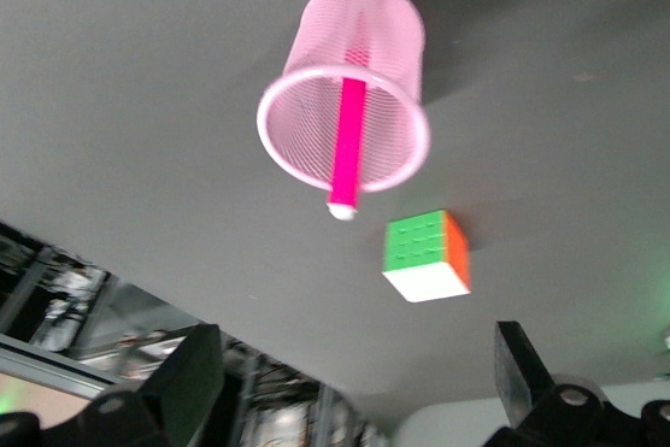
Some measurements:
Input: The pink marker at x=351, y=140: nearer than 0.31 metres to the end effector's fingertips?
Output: yes
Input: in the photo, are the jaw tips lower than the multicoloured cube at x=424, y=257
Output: yes
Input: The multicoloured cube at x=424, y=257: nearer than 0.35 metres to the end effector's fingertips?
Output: yes
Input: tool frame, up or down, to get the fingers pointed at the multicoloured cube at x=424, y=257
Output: down
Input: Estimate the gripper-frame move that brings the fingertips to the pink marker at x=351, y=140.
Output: left 0.011 metres, then up 0.073 metres, then forward 0.102 metres
